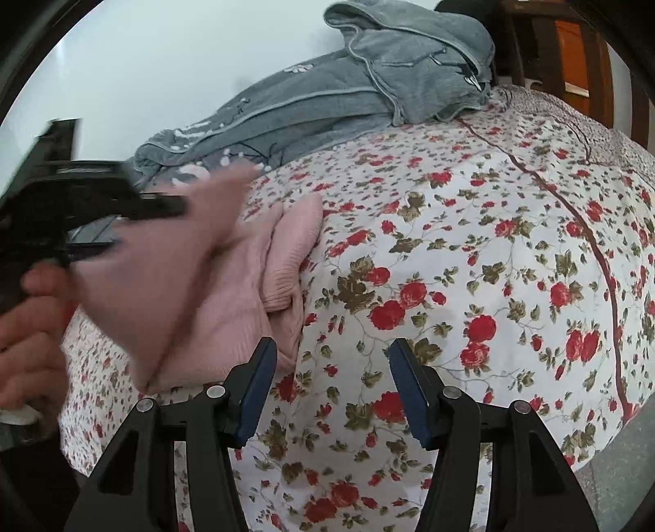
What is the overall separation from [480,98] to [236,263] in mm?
637

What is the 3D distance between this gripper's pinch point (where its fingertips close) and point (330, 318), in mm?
42

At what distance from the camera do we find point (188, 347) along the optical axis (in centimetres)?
16.5

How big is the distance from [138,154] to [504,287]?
2.499 ft

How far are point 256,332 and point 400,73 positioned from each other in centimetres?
50.8

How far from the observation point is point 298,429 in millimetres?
142

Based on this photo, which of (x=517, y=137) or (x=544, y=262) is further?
(x=517, y=137)

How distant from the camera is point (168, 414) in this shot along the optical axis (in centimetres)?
6.1

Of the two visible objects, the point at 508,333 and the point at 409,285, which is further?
the point at 409,285

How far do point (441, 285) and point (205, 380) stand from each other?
18.2 centimetres

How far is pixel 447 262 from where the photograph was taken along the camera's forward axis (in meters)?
0.17

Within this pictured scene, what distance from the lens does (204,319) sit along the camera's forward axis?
172 mm

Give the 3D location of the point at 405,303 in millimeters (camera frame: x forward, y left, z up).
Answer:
(162, -48, -16)

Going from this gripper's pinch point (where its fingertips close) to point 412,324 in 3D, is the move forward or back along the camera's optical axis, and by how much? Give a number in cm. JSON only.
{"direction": "forward", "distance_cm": 2.3}

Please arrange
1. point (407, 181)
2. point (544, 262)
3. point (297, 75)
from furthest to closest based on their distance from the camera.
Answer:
point (297, 75) > point (407, 181) > point (544, 262)

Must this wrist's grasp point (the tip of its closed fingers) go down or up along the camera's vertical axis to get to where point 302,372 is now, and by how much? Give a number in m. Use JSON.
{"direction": "down", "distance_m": 0.022}

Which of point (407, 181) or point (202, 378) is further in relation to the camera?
point (407, 181)

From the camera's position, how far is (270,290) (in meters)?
0.18

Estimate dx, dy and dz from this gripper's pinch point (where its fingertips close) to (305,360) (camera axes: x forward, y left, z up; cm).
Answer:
(2.5, 1.8, -1.5)

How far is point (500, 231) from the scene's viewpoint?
166mm

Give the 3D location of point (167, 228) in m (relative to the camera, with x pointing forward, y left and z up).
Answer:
(0.153, 0.120, 0.038)

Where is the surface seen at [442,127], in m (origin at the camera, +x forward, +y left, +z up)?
(0.384, -0.208, 0.289)

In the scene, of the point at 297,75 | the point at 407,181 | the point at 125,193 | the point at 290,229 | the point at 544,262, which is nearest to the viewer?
the point at 125,193

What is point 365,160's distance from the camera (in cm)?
37.2

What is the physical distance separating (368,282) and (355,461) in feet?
0.41

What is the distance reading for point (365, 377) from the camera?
0.15 m

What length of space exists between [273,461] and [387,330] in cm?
12.1
